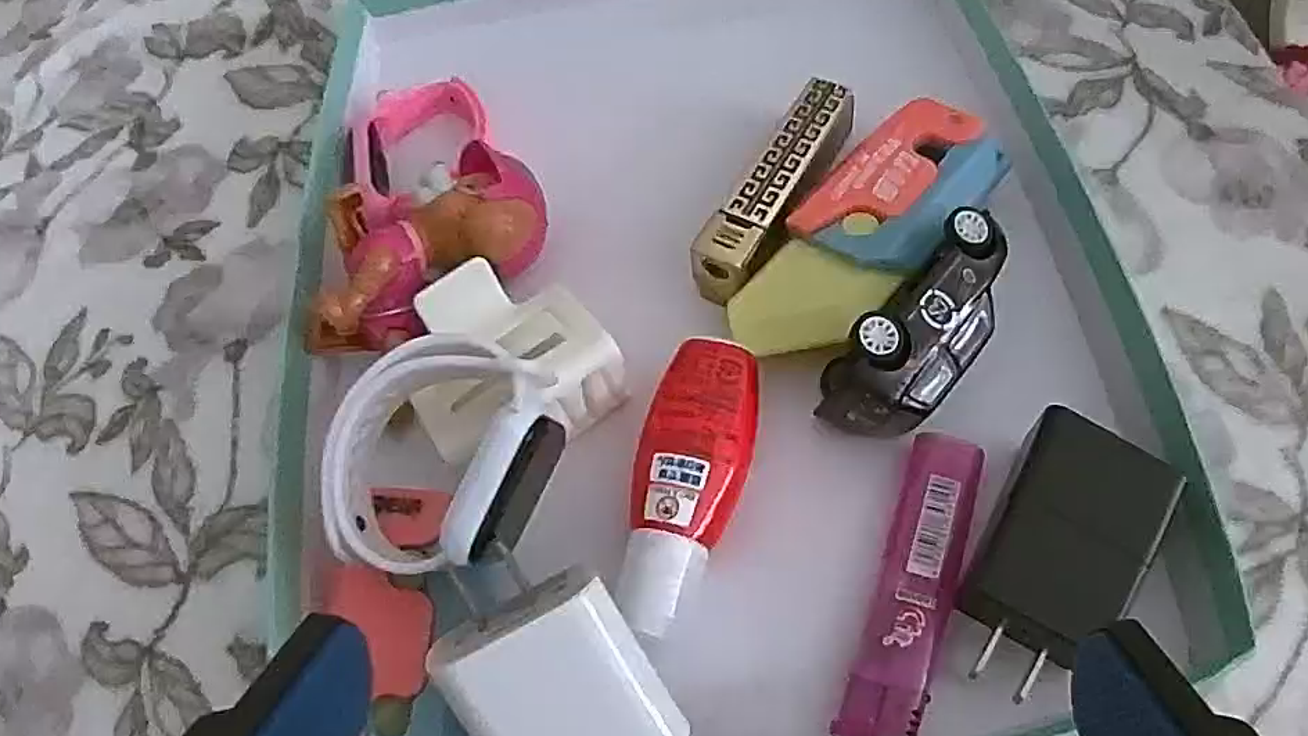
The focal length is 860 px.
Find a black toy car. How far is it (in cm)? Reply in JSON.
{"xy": [904, 355], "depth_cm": 19.9}
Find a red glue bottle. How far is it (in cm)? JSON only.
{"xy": [696, 444], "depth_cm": 20.3}
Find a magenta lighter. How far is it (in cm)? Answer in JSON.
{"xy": [888, 688], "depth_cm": 18.2}
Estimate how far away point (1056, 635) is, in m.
0.173
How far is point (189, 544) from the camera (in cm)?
21.7
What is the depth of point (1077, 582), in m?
0.176
